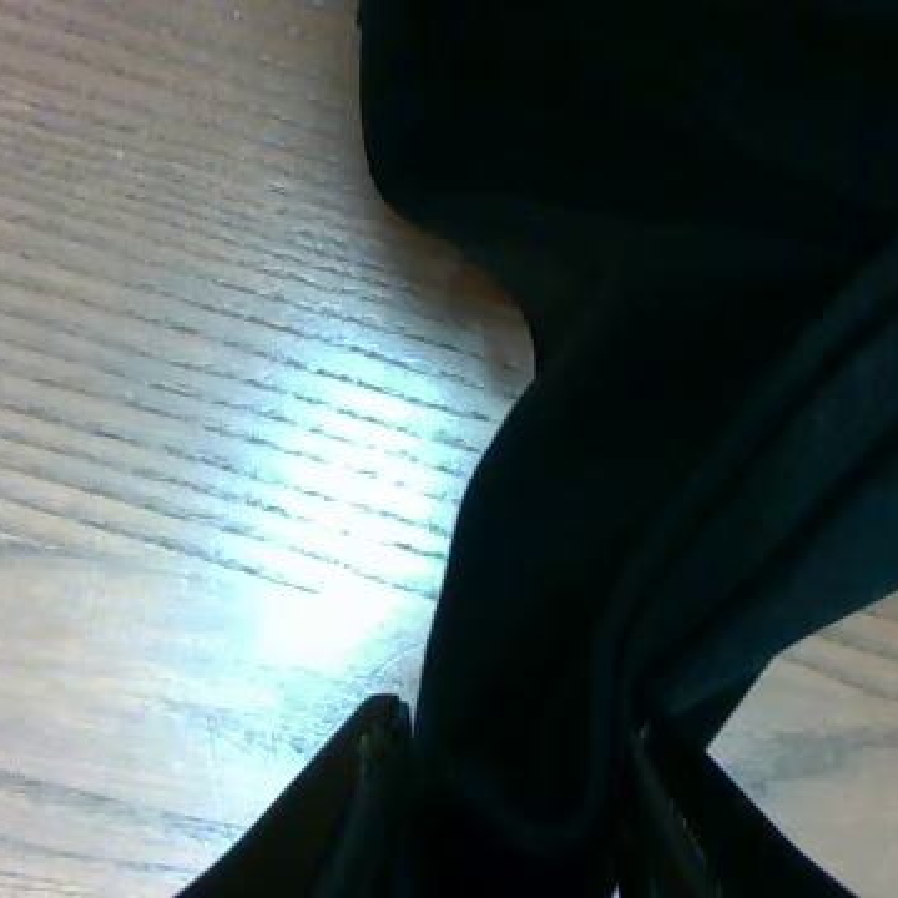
To get the tool pointing straight at the black fabric at (884, 235), which way do I go and by how much? In cm, please. Number only. Count right and down as positive. Answer: [6.9, -4.2]
how far till the fingertips are even with the black fabric at (884, 235)
In cm, please. Number only. Answer: 8.0
